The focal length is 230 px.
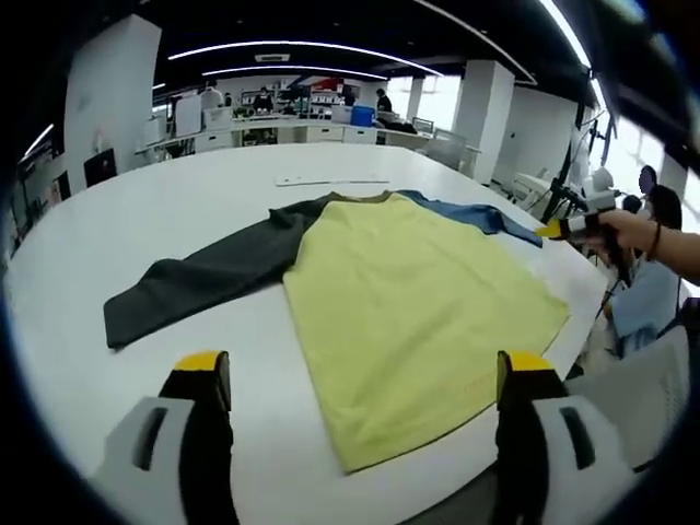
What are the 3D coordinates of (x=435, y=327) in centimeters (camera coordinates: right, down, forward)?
(7.5, 6.9, 21.4)

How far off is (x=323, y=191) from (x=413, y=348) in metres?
0.380

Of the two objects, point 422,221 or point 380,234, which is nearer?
point 380,234

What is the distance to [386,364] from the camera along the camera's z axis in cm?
17.7

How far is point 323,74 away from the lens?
4848mm

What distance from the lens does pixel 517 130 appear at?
347.7cm

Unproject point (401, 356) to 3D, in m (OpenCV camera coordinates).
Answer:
(0.036, 0.084, 0.185)

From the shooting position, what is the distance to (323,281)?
249 millimetres

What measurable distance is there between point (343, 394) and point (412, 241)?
245 millimetres

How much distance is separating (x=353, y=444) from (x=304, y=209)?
0.325 metres

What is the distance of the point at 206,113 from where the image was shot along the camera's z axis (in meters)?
1.458

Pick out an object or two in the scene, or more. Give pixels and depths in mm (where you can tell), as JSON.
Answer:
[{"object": "light chair", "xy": [629, 394]}, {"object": "white table", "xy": [164, 219], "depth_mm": 325}, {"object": "blue sleeve", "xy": [470, 213], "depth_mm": 484}, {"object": "dark grey sleeve", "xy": [208, 279], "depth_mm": 219}]

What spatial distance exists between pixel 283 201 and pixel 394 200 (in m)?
0.212

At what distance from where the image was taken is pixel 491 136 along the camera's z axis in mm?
3371

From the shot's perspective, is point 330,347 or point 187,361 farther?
point 330,347

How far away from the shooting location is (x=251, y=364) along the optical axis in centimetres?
16.1

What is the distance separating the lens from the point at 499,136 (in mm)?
3436

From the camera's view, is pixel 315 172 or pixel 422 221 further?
pixel 315 172
